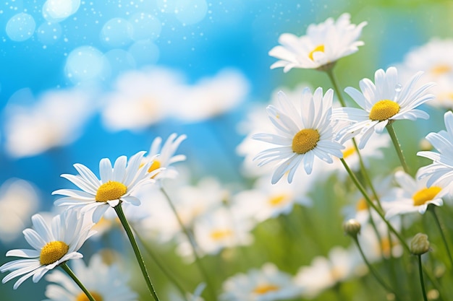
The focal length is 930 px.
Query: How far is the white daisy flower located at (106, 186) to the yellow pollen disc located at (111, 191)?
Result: 0.2 inches
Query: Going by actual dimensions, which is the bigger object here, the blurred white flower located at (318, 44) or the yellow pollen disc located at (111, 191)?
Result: The blurred white flower
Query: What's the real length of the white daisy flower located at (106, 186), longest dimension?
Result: 1.8 inches
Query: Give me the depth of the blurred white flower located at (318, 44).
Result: 17.9 inches
